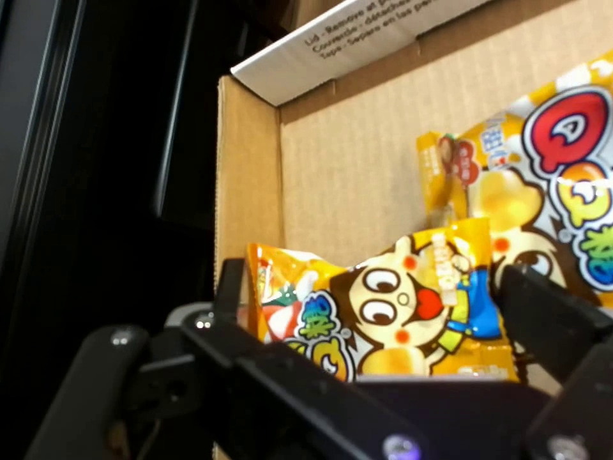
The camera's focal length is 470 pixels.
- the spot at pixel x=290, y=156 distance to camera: 25.1 centimeters
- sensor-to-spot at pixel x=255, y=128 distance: 25.4 centimeters
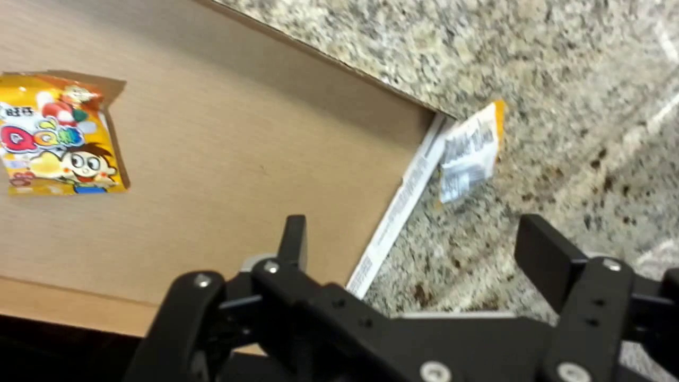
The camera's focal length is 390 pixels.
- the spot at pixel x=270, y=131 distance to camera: 37.7 centimeters
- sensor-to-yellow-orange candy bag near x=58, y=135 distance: 31.7 centimeters
